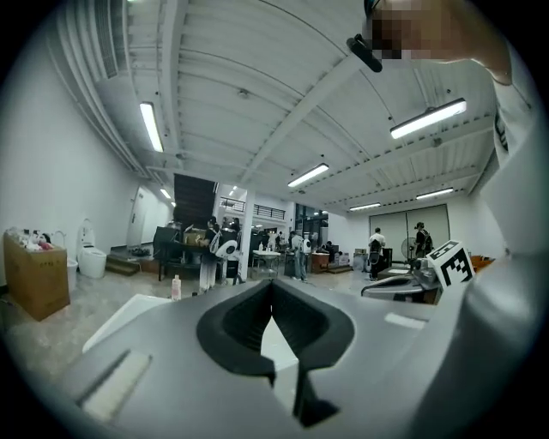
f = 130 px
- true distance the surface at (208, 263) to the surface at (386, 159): 4.15 m
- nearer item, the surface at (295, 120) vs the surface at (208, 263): the surface at (295, 120)
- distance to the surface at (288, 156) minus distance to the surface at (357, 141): 0.79 m
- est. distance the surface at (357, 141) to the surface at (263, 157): 1.80 m
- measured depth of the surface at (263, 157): 2.45 m
